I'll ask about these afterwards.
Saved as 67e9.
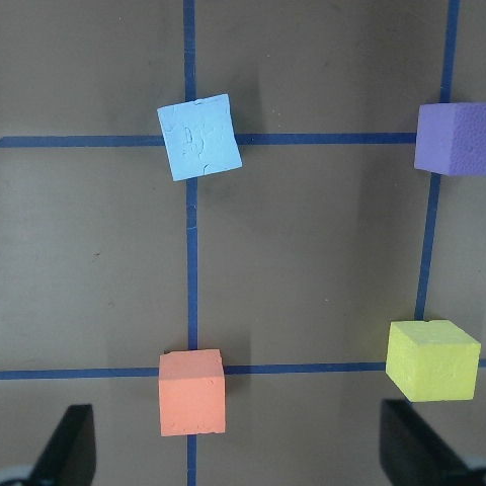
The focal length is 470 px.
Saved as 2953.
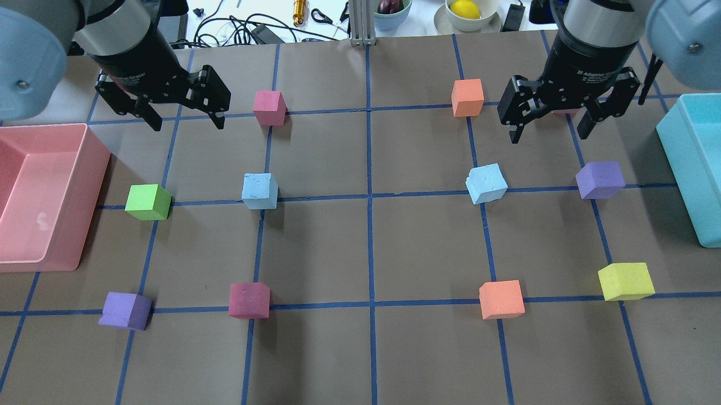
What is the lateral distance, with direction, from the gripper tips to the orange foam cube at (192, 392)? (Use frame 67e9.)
left 1.9 cm
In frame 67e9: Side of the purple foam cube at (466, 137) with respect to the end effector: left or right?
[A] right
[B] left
[A]
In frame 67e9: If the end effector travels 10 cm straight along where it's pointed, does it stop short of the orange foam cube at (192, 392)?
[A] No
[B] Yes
[B]
